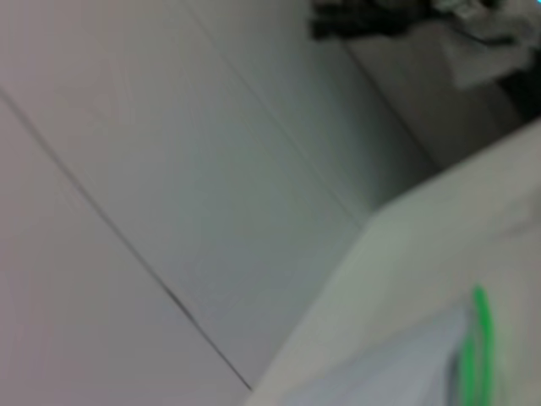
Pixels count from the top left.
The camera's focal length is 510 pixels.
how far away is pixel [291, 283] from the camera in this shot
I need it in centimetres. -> about 79.0 centimetres
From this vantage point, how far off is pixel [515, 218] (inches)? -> about 21.8 inches
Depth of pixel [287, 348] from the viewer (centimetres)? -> about 71.1 centimetres
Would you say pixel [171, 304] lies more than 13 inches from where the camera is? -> yes
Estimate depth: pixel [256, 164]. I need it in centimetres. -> about 83.0 centimetres
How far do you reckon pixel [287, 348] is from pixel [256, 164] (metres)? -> about 0.293 metres
